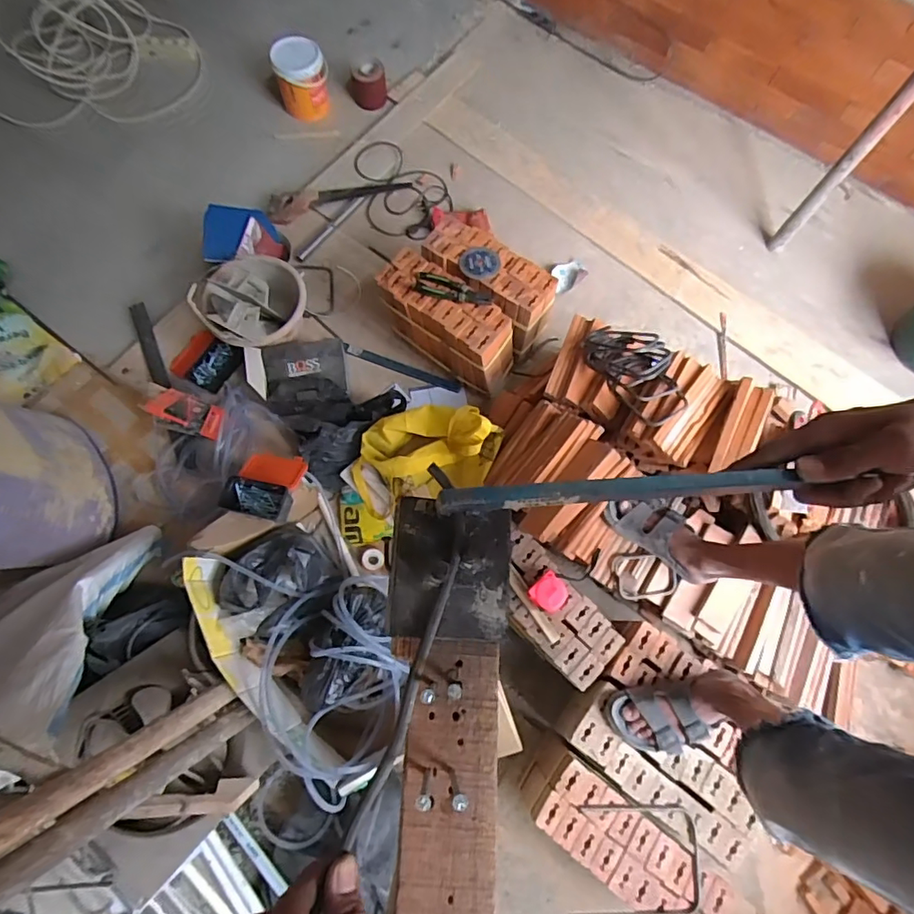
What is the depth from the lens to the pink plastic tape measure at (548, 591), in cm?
104.3
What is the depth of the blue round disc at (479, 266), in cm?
129.5
